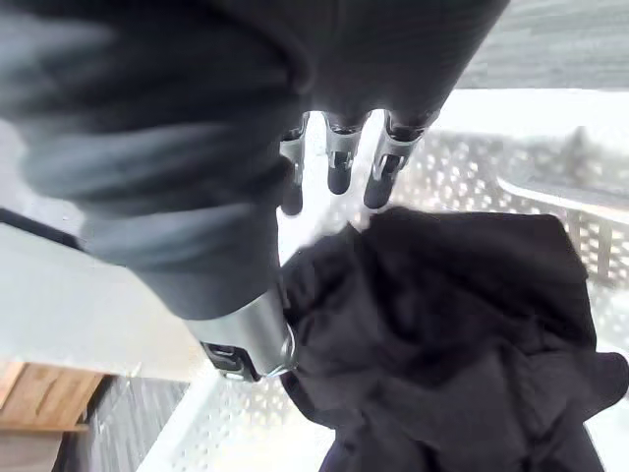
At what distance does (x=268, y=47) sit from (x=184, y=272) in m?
0.044

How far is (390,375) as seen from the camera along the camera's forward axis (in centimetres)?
17.2

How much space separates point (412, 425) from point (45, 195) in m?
0.185

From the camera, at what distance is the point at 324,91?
2.46 inches

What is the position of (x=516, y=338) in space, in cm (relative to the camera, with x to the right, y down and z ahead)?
(10.8, 4.6, 15.2)

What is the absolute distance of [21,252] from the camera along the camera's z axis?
20.2cm

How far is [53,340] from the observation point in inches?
8.83

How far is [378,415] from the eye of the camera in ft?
0.555

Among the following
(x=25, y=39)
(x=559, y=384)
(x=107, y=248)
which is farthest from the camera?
(x=559, y=384)

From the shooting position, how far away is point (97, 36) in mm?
33

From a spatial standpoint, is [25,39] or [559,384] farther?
[559,384]

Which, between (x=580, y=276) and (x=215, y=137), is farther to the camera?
(x=580, y=276)

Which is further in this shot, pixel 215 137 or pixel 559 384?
pixel 559 384

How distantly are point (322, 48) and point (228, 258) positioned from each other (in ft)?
0.138

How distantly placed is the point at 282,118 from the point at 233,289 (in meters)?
0.039

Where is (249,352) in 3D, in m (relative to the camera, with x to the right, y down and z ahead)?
(-0.017, 0.032, 0.090)

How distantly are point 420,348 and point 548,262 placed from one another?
0.109 meters

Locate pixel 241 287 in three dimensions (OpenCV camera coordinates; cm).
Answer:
(-1.5, 0.9, 7.1)

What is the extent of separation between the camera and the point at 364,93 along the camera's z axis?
65mm

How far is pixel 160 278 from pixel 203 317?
1.7 cm

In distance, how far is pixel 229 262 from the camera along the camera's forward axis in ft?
0.208

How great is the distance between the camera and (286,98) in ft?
0.164

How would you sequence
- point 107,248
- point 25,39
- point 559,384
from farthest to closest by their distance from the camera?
point 559,384, point 107,248, point 25,39
